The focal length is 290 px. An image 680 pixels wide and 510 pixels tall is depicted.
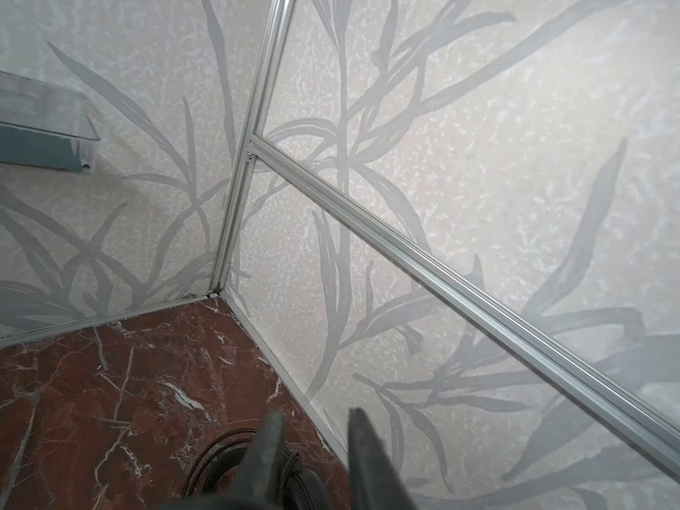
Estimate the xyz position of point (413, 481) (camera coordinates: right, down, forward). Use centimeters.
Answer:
(12.1, 35.7, 49.5)

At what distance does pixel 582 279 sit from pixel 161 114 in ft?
2.20

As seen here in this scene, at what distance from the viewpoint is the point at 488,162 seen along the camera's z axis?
38.8 centimetres

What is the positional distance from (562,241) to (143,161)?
0.67m

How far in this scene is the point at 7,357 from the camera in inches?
16.69

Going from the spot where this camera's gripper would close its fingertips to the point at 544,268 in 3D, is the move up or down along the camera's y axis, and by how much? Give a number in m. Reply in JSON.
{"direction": "up", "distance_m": 0.036}

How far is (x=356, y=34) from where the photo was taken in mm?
476

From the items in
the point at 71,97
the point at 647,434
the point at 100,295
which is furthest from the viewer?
the point at 100,295

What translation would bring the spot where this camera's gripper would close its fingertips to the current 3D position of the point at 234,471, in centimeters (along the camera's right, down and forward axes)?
(-16.2, 27.6, 35.4)

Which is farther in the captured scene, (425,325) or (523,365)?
(425,325)

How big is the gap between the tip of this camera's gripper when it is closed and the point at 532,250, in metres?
0.37

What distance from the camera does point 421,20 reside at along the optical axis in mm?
416

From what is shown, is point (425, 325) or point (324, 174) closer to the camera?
point (425, 325)

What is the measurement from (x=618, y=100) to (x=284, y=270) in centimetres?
54.8

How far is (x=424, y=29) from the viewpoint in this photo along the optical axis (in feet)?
1.36

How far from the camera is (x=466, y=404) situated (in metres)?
0.43

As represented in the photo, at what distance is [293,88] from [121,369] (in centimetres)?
60.0

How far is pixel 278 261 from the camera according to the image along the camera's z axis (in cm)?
65.4

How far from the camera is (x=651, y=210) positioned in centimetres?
31.1

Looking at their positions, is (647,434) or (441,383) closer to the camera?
(647,434)

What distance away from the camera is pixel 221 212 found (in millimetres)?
703

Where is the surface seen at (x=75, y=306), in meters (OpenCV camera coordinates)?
(-0.565, 0.102, 0.557)

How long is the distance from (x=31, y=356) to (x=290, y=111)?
626 mm

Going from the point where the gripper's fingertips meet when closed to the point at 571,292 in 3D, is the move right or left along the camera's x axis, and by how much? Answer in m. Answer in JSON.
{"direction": "right", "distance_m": 0.269}

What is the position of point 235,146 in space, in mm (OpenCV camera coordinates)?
(-243, -231, 637)

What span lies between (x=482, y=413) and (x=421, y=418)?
9.7 cm

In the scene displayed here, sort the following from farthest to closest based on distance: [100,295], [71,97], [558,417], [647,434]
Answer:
1. [100,295]
2. [71,97]
3. [558,417]
4. [647,434]
